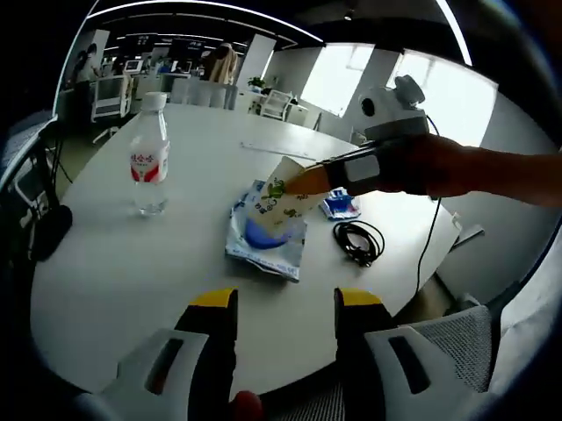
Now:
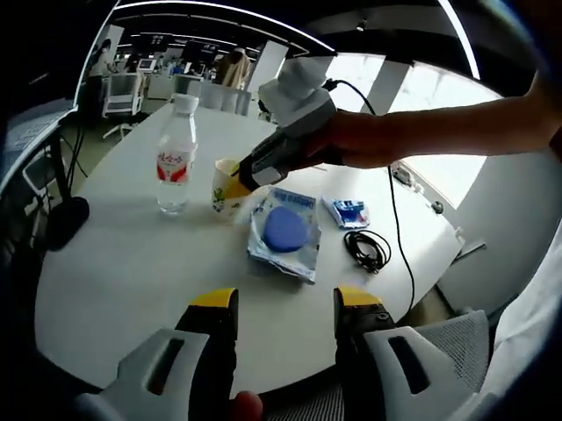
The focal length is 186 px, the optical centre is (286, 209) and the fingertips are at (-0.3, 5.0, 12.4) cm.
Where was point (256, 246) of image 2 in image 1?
[236, 244]
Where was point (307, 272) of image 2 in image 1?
[291, 269]
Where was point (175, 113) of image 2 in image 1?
[144, 111]
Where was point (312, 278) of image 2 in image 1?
[296, 276]
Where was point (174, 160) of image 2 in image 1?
[145, 159]
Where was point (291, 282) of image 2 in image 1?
[275, 281]
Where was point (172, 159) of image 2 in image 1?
[143, 158]
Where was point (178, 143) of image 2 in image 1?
[150, 142]
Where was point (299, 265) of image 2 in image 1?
[281, 262]
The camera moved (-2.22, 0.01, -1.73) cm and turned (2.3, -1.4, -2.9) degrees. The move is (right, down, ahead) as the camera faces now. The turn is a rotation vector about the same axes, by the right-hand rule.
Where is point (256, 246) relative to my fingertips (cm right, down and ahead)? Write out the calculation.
In image 1: (236, 244)
Lens distortion: too large to triangulate
Estimated depth ≈ 25.7 cm
Right of the camera ≈ -4.2 cm
Down from the camera ≈ 5.4 cm
Offset = (right, down, depth) - fingertips = (-4.2, 5.4, 25.7) - (-0.3, 5.0, 12.4) = (-3.9, 0.4, 13.3) cm
Between the fingers? no
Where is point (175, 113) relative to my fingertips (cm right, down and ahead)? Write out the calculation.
In image 1: (144, 111)
Lens distortion: too large to triangulate
Estimated depth ≈ 17.1 cm
Right of the camera ≈ -13.3 cm
Down from the camera ≈ -11.4 cm
Offset = (right, down, depth) - fingertips = (-13.3, -11.4, 17.1) - (-0.3, 5.0, 12.4) = (-13.0, -16.4, 4.7) cm
Between the fingers? no
